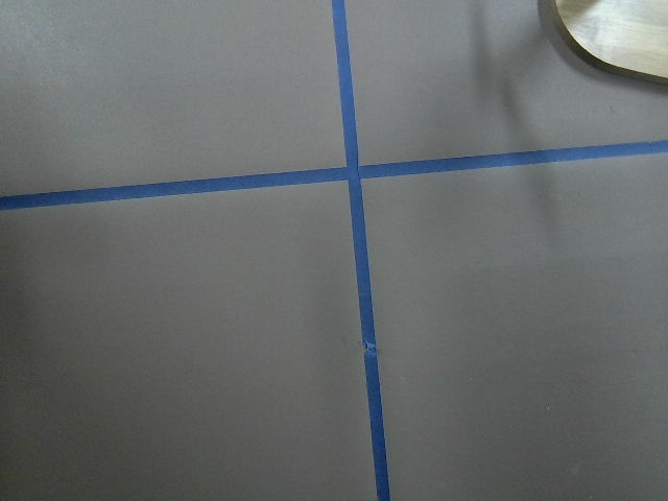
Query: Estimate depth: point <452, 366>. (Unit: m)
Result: ~0.372 meters
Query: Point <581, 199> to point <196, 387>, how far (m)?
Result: ~0.327 meters
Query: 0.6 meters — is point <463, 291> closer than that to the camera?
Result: yes
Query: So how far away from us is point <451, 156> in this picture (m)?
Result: ~0.372 meters
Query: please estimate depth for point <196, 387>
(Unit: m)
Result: ~0.364 meters
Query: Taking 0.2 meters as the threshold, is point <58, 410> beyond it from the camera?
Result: yes
